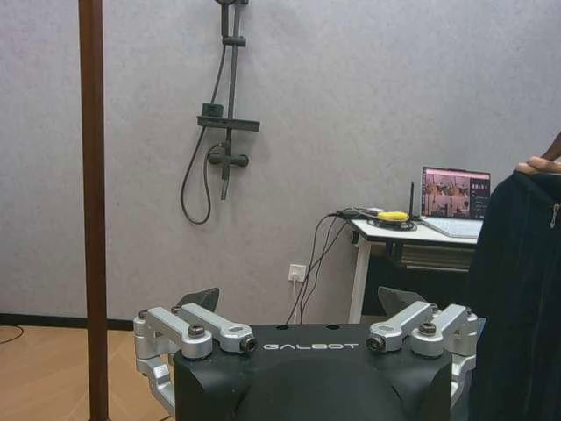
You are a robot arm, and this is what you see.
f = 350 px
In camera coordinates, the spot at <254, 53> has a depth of 1.61m.
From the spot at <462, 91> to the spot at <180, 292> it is 1.75m.
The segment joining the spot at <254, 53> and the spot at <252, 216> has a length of 0.78m.
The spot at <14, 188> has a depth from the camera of 1.67m.
